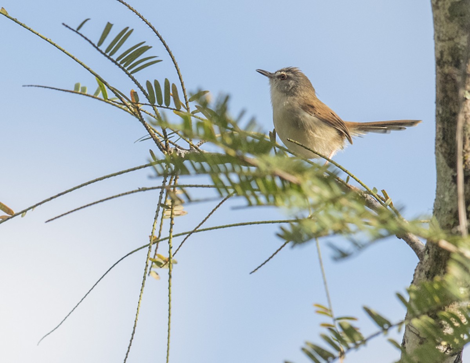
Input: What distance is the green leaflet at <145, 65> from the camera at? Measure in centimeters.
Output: around 52.6 centimeters
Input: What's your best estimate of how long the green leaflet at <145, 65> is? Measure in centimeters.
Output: around 2.2 centimeters
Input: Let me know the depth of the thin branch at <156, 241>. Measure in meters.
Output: around 0.531 meters
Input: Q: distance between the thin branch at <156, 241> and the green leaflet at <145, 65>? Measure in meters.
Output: around 0.119 meters
